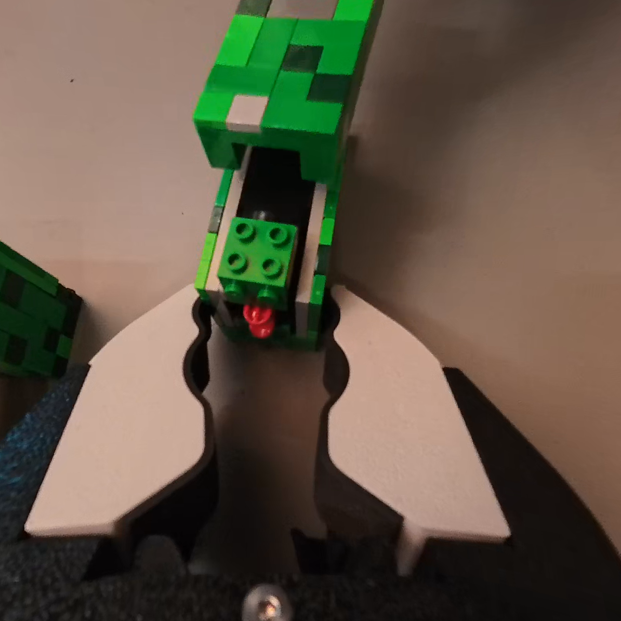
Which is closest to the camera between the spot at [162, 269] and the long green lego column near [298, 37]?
long green lego column near [298, 37]
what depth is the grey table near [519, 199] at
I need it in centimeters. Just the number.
16.9
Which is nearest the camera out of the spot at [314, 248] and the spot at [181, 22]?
spot at [314, 248]
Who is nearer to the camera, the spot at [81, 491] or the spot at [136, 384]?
spot at [81, 491]
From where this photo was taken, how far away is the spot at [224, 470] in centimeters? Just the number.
13.4
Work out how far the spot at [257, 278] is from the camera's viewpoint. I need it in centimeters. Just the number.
9.4
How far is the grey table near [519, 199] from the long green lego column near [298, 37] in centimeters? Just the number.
11.0
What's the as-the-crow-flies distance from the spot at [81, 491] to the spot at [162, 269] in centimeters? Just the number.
10.9
